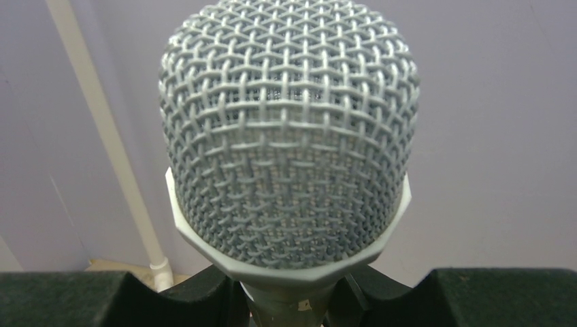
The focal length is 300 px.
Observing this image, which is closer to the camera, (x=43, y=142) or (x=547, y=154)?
(x=547, y=154)

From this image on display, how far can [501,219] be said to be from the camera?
373 millimetres

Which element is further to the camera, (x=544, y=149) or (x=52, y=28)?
(x=52, y=28)

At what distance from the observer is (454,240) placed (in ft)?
1.32

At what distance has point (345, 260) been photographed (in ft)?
0.21

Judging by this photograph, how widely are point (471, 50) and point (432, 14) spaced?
55 mm

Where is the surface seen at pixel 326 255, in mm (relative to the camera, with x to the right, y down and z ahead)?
(7, 19, 62)

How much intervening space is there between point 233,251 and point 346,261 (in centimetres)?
2.5

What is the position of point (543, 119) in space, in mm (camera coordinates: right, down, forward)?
(269, -51, 314)

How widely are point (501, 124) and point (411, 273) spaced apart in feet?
0.81

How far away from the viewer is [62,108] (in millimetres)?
501

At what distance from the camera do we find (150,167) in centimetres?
50.6

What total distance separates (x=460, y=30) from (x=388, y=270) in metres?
0.34

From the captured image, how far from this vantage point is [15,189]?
52.7cm

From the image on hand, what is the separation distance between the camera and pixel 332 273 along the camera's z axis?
0.06m

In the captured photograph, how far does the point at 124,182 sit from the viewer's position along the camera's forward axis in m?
0.48

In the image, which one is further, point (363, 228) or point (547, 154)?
point (547, 154)

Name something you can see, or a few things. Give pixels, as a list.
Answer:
- grey-mesh-headed microphone (288, 130)
